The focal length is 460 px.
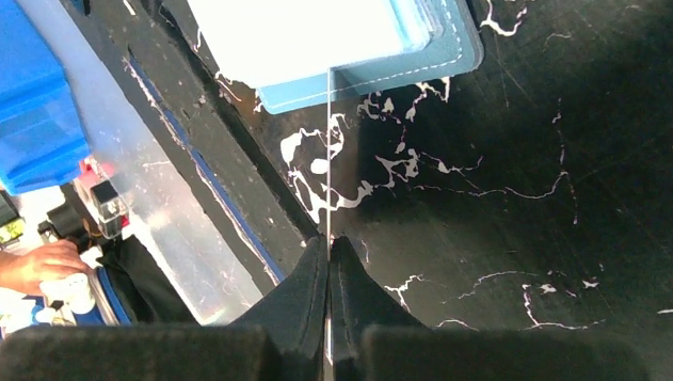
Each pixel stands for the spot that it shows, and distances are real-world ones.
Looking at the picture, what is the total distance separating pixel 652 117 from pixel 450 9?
46 mm

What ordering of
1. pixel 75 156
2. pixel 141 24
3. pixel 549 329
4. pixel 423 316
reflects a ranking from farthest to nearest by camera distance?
pixel 75 156 > pixel 141 24 > pixel 423 316 > pixel 549 329

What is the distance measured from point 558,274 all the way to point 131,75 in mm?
295

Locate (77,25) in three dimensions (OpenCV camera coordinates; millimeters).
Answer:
(-201, -128, 354)

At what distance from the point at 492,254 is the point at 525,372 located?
0.371 feet

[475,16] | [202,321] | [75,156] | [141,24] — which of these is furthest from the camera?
[202,321]

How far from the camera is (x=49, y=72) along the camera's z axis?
0.48 metres

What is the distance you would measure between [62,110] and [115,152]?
0.09 m

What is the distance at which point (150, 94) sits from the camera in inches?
12.01

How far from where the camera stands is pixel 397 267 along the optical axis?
7.30 inches

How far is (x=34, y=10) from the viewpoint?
0.45 m

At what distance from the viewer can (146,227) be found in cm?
64.4

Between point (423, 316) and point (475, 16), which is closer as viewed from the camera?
point (475, 16)

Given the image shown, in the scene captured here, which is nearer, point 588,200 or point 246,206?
point 588,200

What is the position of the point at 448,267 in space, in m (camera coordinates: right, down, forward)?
(0.038, 0.026, 0.159)

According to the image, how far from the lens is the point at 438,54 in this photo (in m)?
0.11

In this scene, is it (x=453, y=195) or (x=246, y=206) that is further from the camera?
(x=246, y=206)

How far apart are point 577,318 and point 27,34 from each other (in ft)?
1.87

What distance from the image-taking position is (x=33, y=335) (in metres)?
0.03

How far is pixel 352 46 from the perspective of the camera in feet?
0.39

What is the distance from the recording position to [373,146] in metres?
0.16

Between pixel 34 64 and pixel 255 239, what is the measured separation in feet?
1.16

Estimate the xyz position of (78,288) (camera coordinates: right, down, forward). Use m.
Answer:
(-0.442, 0.168, 0.789)
